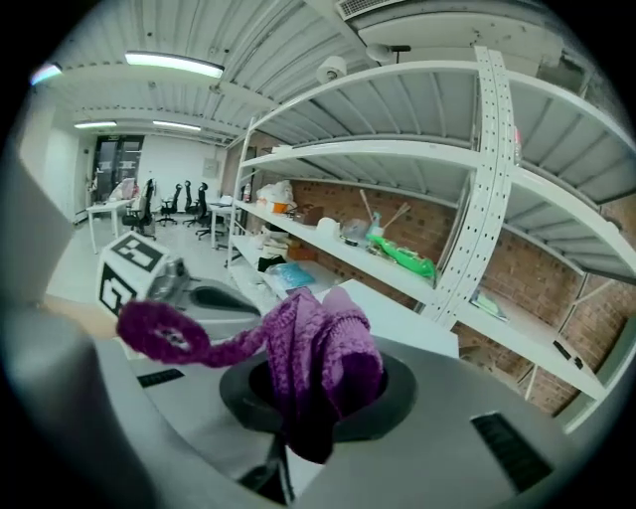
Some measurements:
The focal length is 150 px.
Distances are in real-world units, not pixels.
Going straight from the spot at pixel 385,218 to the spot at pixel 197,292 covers 120 centimetres.
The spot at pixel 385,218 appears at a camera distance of 110 centimetres.
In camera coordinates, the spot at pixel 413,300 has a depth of 99 centimetres.
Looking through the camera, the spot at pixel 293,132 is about 128 centimetres away.
